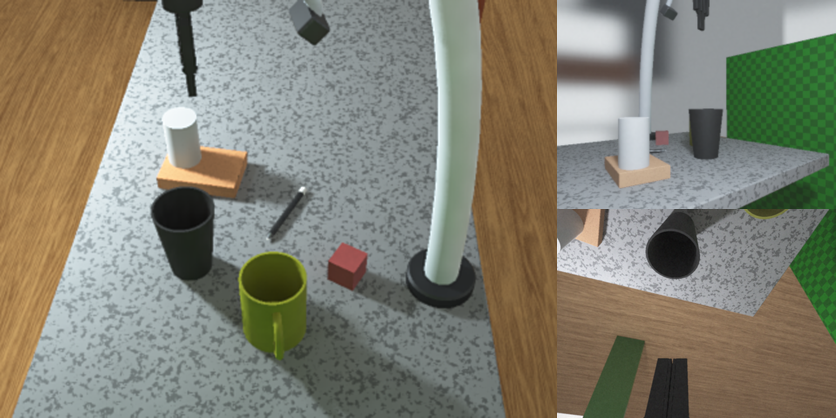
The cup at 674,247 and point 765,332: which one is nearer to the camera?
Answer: The cup at 674,247 is nearer.
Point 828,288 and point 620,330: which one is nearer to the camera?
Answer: Point 828,288 is nearer.
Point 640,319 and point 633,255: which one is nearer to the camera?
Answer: Point 633,255 is nearer.
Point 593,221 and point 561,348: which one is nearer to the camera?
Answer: Point 593,221 is nearer.
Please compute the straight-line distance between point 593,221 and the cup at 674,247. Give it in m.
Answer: Estimated: 0.15 m.
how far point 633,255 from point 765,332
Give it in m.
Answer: That's roughly 1.73 m.
